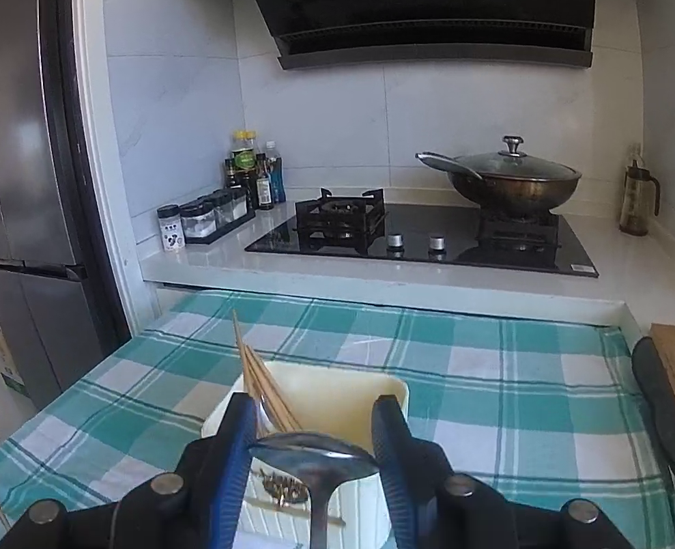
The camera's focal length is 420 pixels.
- depth from camera for the metal spoon near x=316, y=453
[inches]
- 4.2 inches.
- Of pixel x=487, y=133 and the cream bin near x=353, y=415, which has the smaller depth?
- The cream bin near x=353, y=415.
- What's the range from the camera to pixel x=394, y=386 (inches)?
- 14.8 inches.
- Is pixel x=122, y=459 farther from the camera than pixel x=467, y=142, or is it the other way around?
- Pixel x=467, y=142.
- By how much does the camera's distance to pixel x=36, y=331 exceed its distance to pixel x=526, y=259 (inches)?
- 15.8 inches.
- Using depth, how far is the cream bin near x=353, y=415 from pixel x=636, y=496 (inches)?
- 13.0 inches.
- What is the distance between the camera and pixel x=636, y=496 (inches)?
- 12.4 inches.
- Report the point-to-point distance between pixel x=487, y=133 and the metal spoon near x=316, y=453. [inches]
- 46.2 inches.
